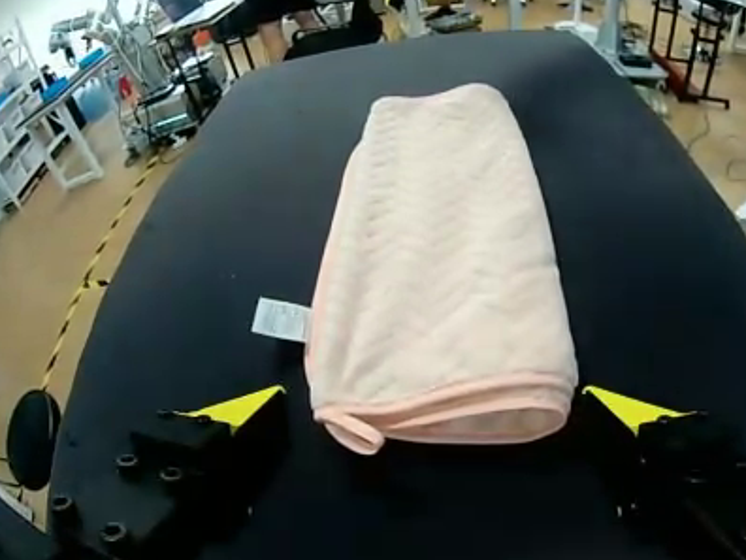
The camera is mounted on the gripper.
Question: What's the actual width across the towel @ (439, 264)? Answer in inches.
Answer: 6.4 inches

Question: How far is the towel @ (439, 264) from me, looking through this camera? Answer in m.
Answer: 0.261 metres

